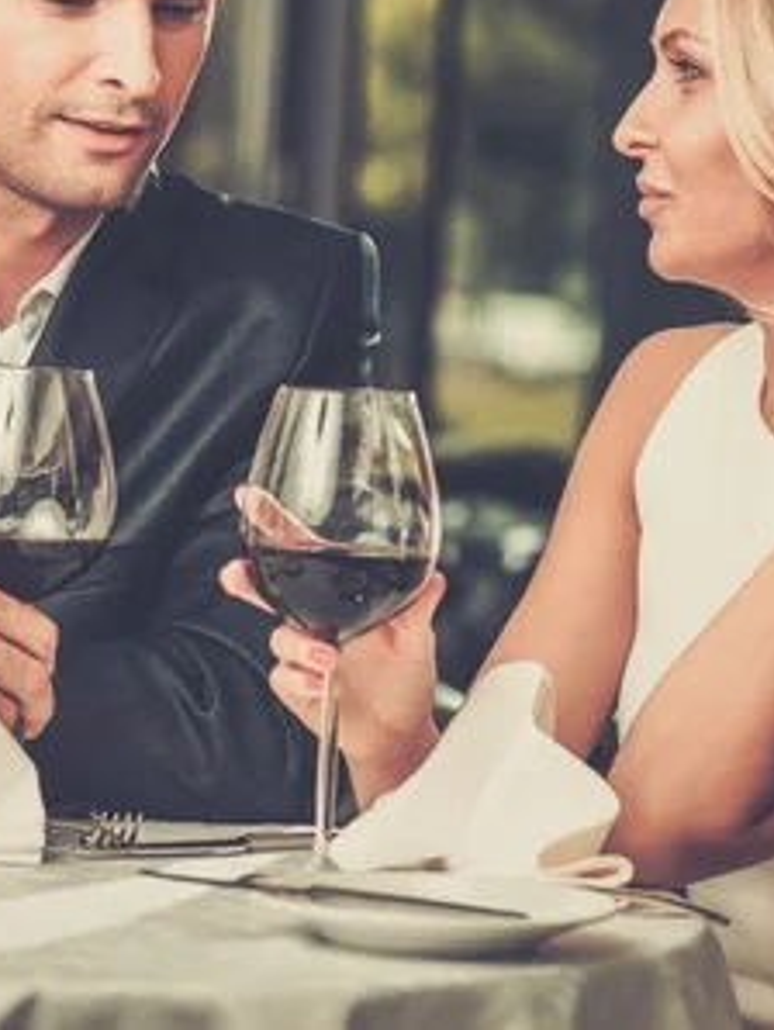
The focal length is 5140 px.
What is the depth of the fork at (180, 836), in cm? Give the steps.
Edge pixels: (47, 835), (314, 835)
Physical size across the view ~ 12.6 cm
Size in the image = 314 - 47 = 267 px
Depth = focal length * physical size / size in the image = 5140 * 12.6 / 267 = 242.6 cm
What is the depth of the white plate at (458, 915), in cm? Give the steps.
Edge pixels: (266, 897), (622, 901)
Physical size across the view ~ 14.9 cm
Size in the image = sqrt((622 - 266)**2 + (901 - 897)**2) = 356 px
Depth = focal length * physical size / size in the image = 5140 * 14.9 / 356 = 215.1 cm
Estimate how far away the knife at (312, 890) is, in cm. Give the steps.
Edge pixels: (159, 868), (529, 914)
Physical size across the view ~ 15.9 cm
Size in the image = sqrt((529 - 159)**2 + (914 - 868)**2) = 373 px
Depth = focal length * physical size / size in the image = 5140 * 15.9 / 373 = 219.1 cm
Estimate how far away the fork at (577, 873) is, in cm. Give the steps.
Edge pixels: (419, 862), (730, 922)
Physical size across the view ~ 14.2 cm
Size in the image = sqrt((730 - 419)**2 + (922 - 862)**2) = 317 px
Depth = focal length * physical size / size in the image = 5140 * 14.2 / 317 = 230.2 cm
